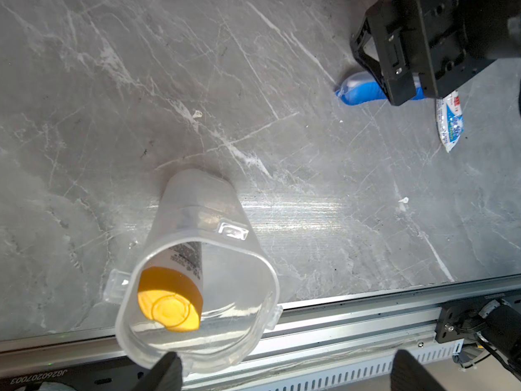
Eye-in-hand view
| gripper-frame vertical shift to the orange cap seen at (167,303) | 1.0 inches down |
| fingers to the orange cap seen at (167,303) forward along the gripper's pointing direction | 2.1 inches |
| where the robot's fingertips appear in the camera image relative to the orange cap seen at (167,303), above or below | below |
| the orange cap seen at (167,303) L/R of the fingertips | left |
